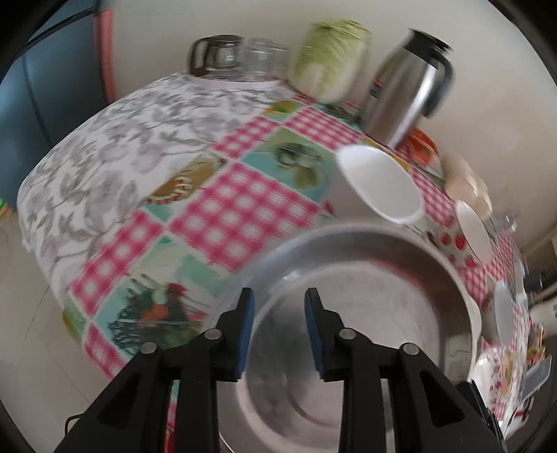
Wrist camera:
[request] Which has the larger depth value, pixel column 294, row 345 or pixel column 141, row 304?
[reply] pixel column 141, row 304
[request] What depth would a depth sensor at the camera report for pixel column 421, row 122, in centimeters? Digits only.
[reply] 41.8
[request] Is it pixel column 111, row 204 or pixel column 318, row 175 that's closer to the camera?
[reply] pixel column 111, row 204
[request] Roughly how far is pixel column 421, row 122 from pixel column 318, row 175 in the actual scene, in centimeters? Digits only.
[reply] 43.3
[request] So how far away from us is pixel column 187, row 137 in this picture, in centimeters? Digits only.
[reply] 26.5
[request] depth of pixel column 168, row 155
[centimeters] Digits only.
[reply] 24.2
